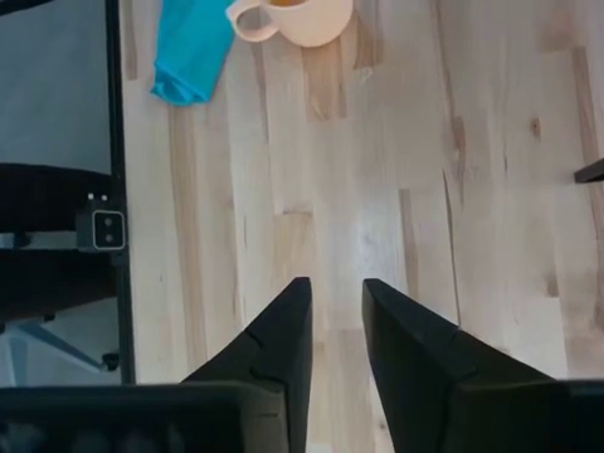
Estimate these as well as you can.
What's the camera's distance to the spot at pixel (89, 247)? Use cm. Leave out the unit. 44.2
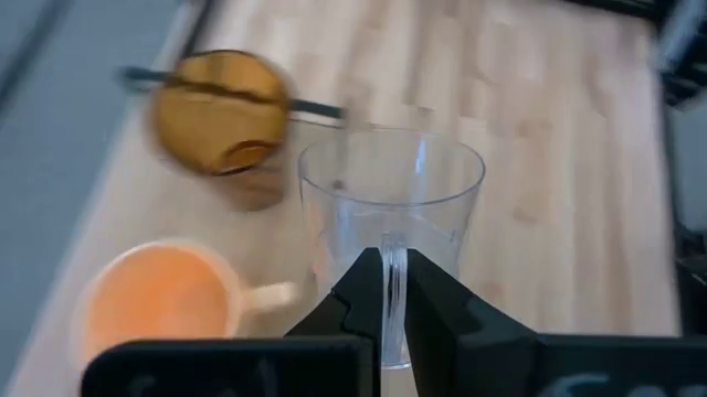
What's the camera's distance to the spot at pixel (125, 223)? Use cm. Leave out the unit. 30.1
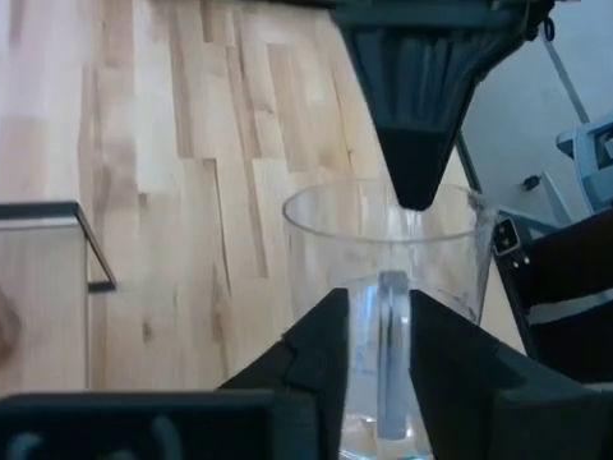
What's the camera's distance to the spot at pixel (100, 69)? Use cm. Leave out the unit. 52.4
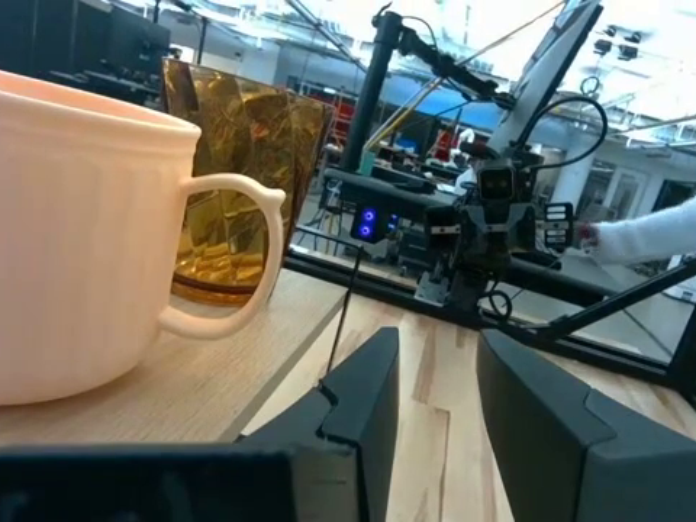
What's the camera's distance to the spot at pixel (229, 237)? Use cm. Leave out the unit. 26.1
